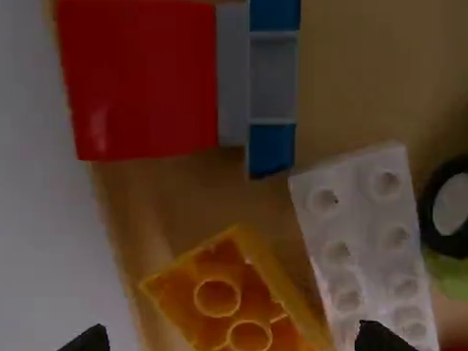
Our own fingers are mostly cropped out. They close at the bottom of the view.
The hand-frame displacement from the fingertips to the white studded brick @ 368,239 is 3.9 cm right, 1.7 cm up and 2.4 cm forward.
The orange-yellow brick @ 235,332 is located 1.7 cm from the end effector's fingertips.
